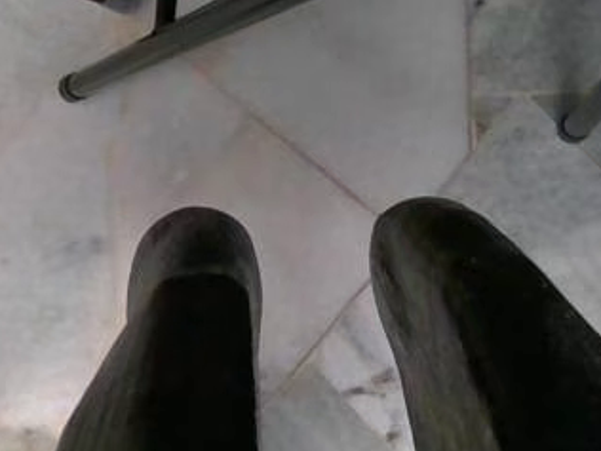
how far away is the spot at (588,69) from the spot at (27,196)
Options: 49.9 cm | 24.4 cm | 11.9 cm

49.9 cm

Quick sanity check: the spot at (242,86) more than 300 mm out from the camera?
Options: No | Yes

Yes

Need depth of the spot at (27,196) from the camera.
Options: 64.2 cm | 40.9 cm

64.2 cm

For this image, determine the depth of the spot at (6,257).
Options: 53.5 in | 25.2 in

25.2 in

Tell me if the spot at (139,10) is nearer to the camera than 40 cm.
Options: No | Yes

No

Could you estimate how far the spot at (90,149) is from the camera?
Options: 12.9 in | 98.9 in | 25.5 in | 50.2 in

25.5 in

